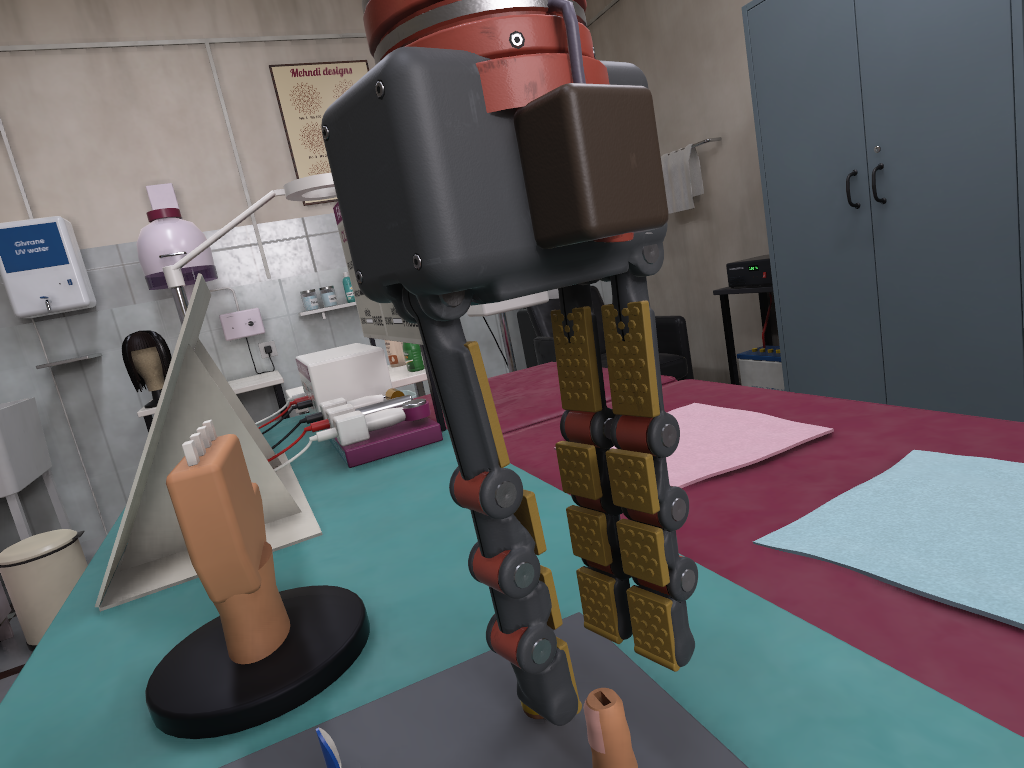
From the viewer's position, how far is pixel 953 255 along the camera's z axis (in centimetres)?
185.0

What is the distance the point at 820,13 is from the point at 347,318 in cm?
259.0

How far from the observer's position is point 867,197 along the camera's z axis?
204.7 centimetres

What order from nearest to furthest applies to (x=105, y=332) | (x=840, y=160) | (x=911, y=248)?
(x=911, y=248), (x=840, y=160), (x=105, y=332)

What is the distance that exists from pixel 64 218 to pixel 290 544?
124.54 inches

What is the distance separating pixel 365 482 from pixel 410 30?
0.641 meters

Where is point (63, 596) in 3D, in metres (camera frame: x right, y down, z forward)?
(-1.635, 0.774, 2.224)

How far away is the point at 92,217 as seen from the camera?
295.7 cm

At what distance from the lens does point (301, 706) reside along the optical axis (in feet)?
1.137

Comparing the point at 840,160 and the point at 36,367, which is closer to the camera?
the point at 840,160

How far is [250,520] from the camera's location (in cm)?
38.5

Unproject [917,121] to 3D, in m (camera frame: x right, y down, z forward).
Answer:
(1.228, -0.795, 1.847)

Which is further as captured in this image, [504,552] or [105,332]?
[105,332]

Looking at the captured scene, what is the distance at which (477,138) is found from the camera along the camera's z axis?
0.486 ft

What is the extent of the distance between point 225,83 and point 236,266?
0.925 m

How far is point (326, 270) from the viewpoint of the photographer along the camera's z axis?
134.29 inches

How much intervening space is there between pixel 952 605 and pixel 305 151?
3487 millimetres

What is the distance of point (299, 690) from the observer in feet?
1.138

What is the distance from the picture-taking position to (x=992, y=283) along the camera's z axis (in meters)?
1.774

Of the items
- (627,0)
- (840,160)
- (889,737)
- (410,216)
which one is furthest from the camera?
(627,0)

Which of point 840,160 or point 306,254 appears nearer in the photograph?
point 840,160

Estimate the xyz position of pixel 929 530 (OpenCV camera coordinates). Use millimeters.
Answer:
(396, 139, 579)

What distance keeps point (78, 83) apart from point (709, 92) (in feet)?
10.085
